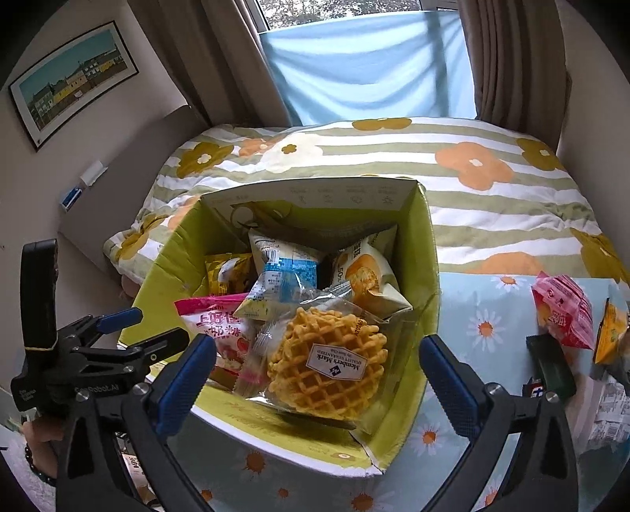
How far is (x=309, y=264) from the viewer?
0.872 feet

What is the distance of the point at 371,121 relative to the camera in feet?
3.004

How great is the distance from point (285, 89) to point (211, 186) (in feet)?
2.631

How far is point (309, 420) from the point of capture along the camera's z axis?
22.1 centimetres

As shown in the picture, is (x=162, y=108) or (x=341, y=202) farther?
(x=162, y=108)

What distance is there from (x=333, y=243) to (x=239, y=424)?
9.54 inches

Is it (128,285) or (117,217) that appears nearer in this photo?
(128,285)

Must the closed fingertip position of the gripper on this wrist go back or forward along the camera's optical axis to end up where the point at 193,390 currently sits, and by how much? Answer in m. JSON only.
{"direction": "back", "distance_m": 0.048}

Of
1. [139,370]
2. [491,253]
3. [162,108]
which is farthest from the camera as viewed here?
[162,108]

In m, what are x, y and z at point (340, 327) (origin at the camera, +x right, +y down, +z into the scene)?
(0.017, 0.042, 0.169)

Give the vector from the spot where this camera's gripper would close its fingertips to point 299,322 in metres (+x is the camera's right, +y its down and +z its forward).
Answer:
(-0.013, 0.003, 0.045)

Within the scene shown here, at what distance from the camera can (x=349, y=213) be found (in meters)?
0.276

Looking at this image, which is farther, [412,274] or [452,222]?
[452,222]

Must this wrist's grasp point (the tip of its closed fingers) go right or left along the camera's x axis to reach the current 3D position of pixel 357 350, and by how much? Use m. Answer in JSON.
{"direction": "right", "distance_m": 0.029}

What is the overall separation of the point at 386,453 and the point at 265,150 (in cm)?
115.9

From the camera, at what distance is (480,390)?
0.062 m

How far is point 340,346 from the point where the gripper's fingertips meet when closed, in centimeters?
4.1

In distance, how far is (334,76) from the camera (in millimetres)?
1013

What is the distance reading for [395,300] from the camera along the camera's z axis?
0.677 ft

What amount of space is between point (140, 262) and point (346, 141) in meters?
0.896

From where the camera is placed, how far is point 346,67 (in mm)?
949

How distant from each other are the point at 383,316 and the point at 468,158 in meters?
0.773

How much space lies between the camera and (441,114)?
3.314ft

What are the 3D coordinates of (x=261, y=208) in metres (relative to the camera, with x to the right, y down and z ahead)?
(-0.074, -0.082, 0.319)

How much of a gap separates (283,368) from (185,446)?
0.250m

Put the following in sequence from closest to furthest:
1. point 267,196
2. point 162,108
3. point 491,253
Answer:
point 267,196 → point 491,253 → point 162,108

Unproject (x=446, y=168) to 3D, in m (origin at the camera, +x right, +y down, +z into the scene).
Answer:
(0.424, -0.327, 0.654)
